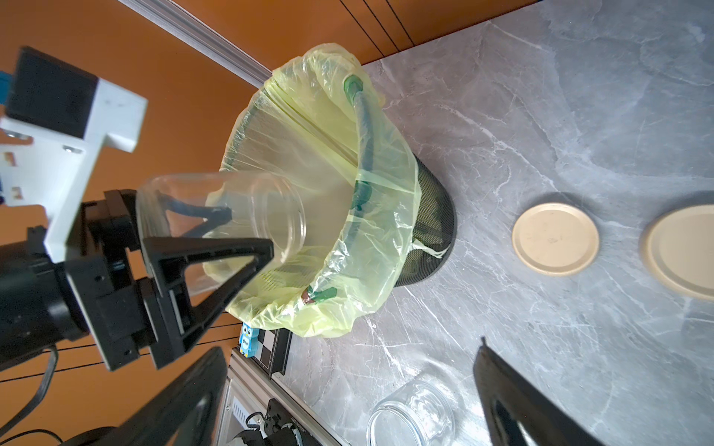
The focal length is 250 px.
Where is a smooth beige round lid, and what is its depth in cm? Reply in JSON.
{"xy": [556, 239], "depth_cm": 29.4}
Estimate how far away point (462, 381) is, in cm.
34.7
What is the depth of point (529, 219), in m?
0.31
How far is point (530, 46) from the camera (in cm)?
36.1
